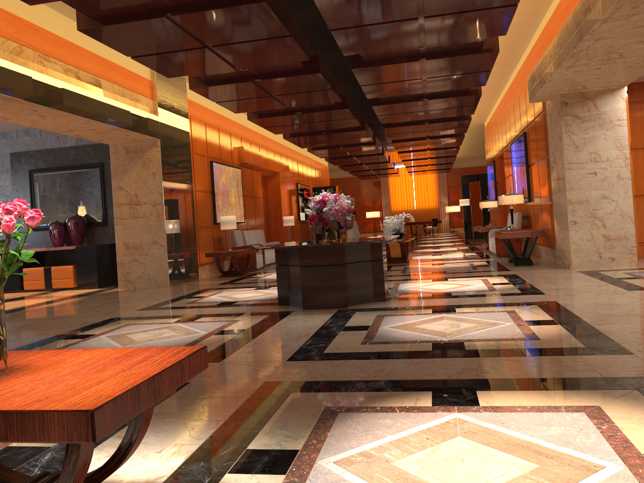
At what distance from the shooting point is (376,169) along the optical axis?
25.7 meters

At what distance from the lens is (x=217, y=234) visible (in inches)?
507

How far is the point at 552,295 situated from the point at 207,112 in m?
9.09

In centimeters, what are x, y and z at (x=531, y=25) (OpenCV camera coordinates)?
(365, -338, 972)

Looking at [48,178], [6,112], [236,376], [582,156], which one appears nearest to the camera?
[236,376]

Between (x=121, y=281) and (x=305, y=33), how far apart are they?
5.64m

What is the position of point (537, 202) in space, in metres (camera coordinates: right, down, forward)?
(4.19, -0.32, 10.83)

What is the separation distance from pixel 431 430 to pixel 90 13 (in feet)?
18.1

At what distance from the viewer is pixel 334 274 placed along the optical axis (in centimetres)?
630

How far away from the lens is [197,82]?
8.96 m

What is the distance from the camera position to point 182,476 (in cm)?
221

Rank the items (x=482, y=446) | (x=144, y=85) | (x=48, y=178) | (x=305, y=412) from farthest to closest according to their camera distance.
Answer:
(x=48, y=178) > (x=144, y=85) > (x=305, y=412) > (x=482, y=446)

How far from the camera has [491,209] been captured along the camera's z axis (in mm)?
19222

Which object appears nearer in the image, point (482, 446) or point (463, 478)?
point (463, 478)

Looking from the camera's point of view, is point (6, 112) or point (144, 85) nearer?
point (6, 112)

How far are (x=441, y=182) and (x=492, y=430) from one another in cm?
3127

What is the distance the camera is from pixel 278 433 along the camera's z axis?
8.55ft

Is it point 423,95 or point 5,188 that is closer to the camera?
point 423,95

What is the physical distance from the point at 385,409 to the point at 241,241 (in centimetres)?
1048

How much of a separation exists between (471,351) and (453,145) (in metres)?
15.4

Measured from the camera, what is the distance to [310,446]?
2419mm

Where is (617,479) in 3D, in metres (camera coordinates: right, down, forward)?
(1.03, 0.91, 1.95)

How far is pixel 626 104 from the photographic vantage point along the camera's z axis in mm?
8500
